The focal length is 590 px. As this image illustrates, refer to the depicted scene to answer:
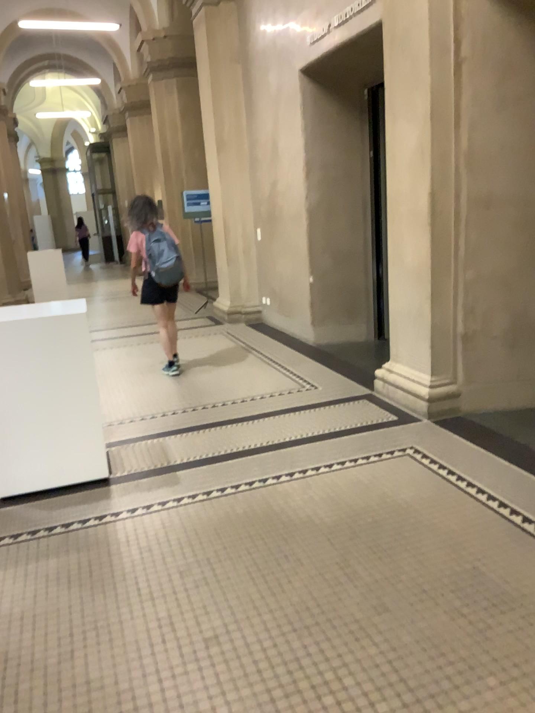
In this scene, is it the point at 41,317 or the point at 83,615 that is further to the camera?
the point at 41,317

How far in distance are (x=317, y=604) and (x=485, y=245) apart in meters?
2.64

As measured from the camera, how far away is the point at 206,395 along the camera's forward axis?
4809 millimetres

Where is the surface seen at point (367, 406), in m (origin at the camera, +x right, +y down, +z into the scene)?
(0.74, 0.42, 4.30)

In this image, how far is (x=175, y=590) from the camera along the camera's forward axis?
2357 mm

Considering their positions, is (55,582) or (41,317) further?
(41,317)

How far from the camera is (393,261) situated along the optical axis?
436cm

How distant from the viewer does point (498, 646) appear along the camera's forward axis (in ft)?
6.42

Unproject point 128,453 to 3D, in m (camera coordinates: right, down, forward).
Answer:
(-0.87, 0.66, 3.73)

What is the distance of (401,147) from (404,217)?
1.52 ft

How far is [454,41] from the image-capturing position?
11.8 feet

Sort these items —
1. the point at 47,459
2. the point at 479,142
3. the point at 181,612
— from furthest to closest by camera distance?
the point at 479,142, the point at 47,459, the point at 181,612

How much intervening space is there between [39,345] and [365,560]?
6.55ft

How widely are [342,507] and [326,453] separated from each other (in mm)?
656

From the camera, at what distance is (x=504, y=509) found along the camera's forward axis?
9.15ft

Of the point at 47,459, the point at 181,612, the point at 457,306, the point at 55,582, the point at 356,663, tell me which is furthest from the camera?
the point at 457,306

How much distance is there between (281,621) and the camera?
84.3 inches

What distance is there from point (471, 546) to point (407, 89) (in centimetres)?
283

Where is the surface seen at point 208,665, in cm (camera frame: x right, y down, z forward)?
(-19, 104, 195)

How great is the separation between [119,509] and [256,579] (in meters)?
0.96

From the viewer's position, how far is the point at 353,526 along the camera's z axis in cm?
273

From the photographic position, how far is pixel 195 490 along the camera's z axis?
320 centimetres
